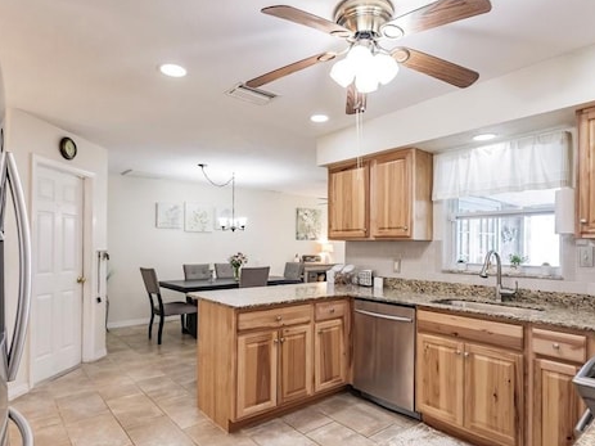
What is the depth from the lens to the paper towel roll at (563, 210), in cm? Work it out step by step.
Edges: (564, 187), (564, 235)
Real size across the view ≈ 31.2 cm
Size in the image = 235 − 187 = 48 px
Focal length ≈ 380 px
Distance = focal length × real size ÷ size in the image = 380 × 31.2 ÷ 48 = 247.0 cm
